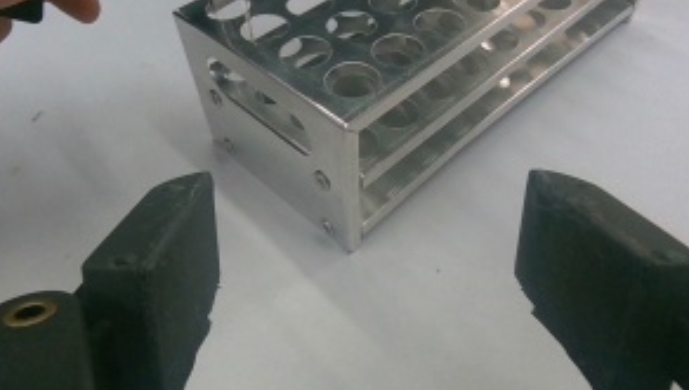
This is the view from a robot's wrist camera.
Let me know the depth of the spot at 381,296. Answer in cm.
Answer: 20.6 cm
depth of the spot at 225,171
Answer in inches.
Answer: 9.9 in
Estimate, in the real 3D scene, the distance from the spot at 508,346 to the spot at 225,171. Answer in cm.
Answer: 15.1 cm
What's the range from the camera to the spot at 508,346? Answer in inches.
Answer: 7.5 in
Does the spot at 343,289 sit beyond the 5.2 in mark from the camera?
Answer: yes
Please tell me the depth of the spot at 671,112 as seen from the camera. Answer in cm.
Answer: 27.0 cm
